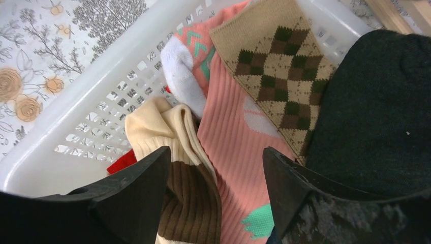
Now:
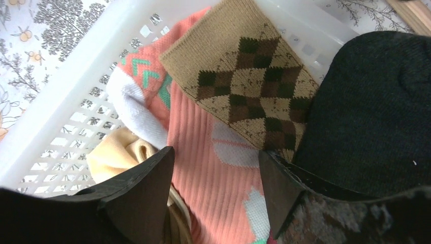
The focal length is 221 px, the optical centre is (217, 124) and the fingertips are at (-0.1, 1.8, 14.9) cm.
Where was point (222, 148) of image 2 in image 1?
[252, 117]
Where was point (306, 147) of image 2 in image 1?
[322, 125]
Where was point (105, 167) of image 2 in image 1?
[141, 129]
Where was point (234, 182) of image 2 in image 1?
[259, 148]
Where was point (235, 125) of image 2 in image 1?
[261, 103]
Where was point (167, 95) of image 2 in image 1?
[207, 68]
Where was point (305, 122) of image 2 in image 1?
[320, 105]
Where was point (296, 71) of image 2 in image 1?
[317, 59]
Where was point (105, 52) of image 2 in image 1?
[165, 23]
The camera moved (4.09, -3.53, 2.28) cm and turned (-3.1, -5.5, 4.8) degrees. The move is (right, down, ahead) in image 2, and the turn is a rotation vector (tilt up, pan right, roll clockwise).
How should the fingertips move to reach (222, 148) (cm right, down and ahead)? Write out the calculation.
Match in image 1: (252, 117)
Lens distortion: small
Without the rotation = (252, 117) rotated by (3.1, 5.5, -4.8) degrees = (273, 101)
Shift in x = 273 − 222 = 51 px
Pixels from centre = 273 − 217 = 56 px
Depth = (focal length × move right − pixels from centre × move ahead) / shift = (221 × 4.09 − 56 × 2.28) / 51 = (903.89 − 127.68) / 51 = 776.21 / 51 = 15.2 cm
Right of the camera = (x − centre x) × depth / focal length = (222 − 217) × 15.2 / 221 = 0.3 cm
Down from the camera = (y − centre y) × depth / focal length = (148 − 124) × 15.2 / 221 = 1.7 cm
From the fingertips = (right, down, depth) − fingertips = (0.3, 1.7, 15.2) − (-0.1, 1.8, 14.9) = (0.4, -0.1, 0.3) cm
If I closed now, would that point be between the fingertips? yes
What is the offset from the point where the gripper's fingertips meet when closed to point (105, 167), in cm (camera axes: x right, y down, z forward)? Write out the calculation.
Match in image 1: (141, 129)
Lens distortion: small
Without the rotation = (141, 129) rotated by (3.1, 5.5, -4.8) degrees = (164, 122)
Shift in x = 164 − 105 = 59 px
Pixels from centre = 164 − 217 = -53 px
Depth = (focal length × move right − pixels from centre × move ahead) / shift = (221 × 4.09 − (-53) × 2.28) / 59 = (903.89 − (-120.84)) / 59 = 1024.73 / 59 = 17.4 cm
Right of the camera = (x − centre x) × depth / focal length = (105 − 217) × 17.4 / 221 = -8.8 cm
Down from the camera = (y − centre y) × depth / focal length = (167 − 124) × 17.4 / 221 = 3.4 cm
From the fingertips = (right, down, depth) − fingertips = (-8.8, 3.4, 17.4) − (-0.1, 1.8, 14.9) = (-8.7, 1.6, 2.5) cm
If I closed now, would that point be between the fingertips? no
